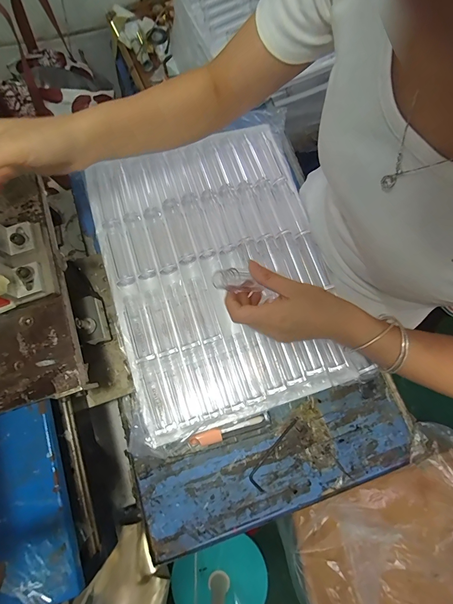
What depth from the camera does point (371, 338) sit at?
29.6 cm

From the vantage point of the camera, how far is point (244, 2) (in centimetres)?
62.3

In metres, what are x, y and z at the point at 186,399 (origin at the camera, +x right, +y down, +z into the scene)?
(-0.050, 0.122, 0.377)

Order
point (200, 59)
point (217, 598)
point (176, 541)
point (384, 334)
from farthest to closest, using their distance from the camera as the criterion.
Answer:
1. point (217, 598)
2. point (200, 59)
3. point (176, 541)
4. point (384, 334)

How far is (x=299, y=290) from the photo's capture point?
0.976 ft

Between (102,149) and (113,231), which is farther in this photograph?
(113,231)

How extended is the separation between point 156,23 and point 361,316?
3.221ft

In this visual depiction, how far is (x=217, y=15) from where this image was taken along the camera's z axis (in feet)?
2.02

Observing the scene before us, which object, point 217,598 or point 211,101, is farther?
point 217,598

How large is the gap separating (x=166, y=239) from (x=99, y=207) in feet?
0.35

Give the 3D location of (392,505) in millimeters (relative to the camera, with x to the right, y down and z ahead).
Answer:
(352, 433, 639)

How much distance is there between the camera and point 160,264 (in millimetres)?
417

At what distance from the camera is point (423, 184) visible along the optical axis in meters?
0.20

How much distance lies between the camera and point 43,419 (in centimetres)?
29.2

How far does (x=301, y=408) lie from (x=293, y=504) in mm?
124

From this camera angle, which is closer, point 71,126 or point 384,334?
point 71,126

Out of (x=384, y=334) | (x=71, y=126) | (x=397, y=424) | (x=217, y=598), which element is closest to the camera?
(x=71, y=126)

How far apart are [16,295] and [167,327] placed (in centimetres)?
17.5

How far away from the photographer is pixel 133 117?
303mm

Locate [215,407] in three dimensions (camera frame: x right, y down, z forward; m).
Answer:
(-0.013, 0.130, 0.371)

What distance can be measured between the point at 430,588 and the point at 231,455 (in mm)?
593

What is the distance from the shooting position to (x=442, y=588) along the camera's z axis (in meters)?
0.62

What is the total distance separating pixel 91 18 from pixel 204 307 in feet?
2.98
